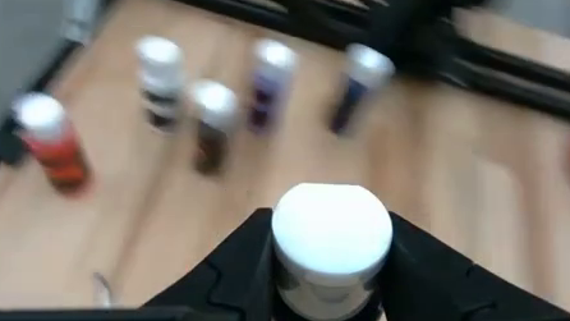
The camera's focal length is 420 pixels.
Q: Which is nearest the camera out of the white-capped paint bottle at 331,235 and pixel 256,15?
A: The white-capped paint bottle at 331,235 sits closer.
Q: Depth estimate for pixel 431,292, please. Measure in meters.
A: 0.070 meters or so.
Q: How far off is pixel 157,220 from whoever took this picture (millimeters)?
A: 361 millimeters or so.
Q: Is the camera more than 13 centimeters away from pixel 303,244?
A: No.
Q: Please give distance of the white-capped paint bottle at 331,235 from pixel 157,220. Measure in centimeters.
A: Approximately 30.1 centimeters.
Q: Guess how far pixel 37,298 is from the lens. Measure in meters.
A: 0.311 meters.
